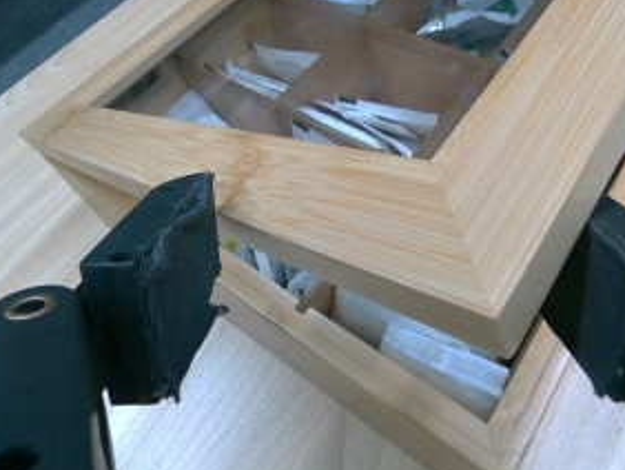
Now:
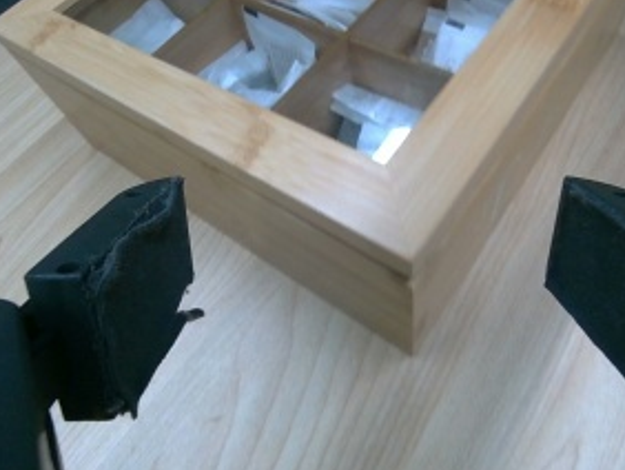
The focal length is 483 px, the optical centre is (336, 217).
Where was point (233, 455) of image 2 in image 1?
out of view
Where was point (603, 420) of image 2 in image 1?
out of view
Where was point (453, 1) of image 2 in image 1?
hidden
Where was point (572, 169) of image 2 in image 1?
hidden
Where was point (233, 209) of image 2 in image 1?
[287, 346]
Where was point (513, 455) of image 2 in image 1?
out of view
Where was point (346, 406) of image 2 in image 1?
out of view
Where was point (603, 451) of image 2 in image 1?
out of view
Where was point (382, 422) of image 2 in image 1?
out of view
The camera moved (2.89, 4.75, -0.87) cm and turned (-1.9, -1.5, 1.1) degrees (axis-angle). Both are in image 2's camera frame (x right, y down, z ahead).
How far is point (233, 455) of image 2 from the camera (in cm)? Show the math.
Match in image 1: out of view, so can't triangulate
Estimated depth: about 19.2 cm
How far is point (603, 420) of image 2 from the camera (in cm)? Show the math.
Match in image 1: out of view, so can't triangulate
Estimated depth: about 18.1 cm
